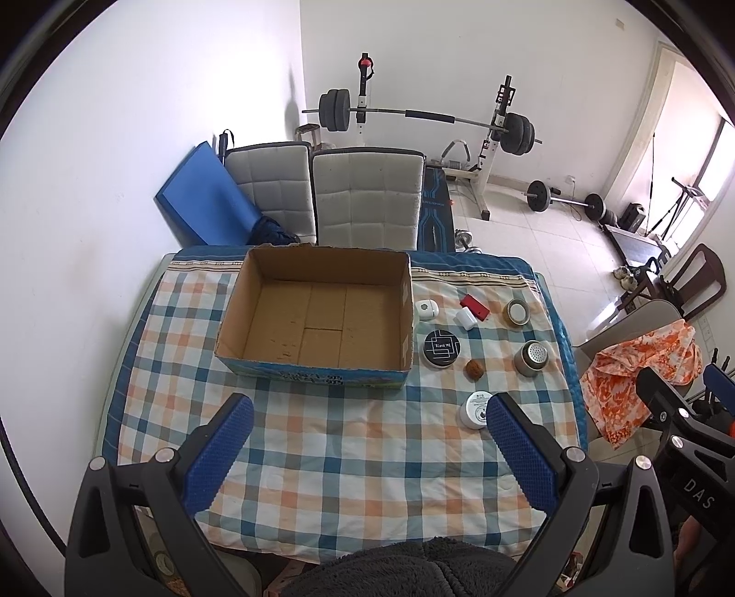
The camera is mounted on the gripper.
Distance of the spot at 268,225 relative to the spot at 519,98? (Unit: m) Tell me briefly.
The spot at 519,98 and the spot at 268,225 sit about 2.067 m from each other.
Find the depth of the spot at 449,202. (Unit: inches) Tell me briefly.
In camera coordinates, the spot at 449,202 has a depth of 68.0 in.
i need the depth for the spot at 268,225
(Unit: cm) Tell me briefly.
Looking through the camera, the spot at 268,225 is about 106.5 cm away.
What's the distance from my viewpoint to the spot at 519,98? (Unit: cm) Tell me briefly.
Seen from the camera, the spot at 519,98 lies at a depth of 146.5 cm.
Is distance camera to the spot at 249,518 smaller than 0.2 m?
no
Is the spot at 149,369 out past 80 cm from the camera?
no
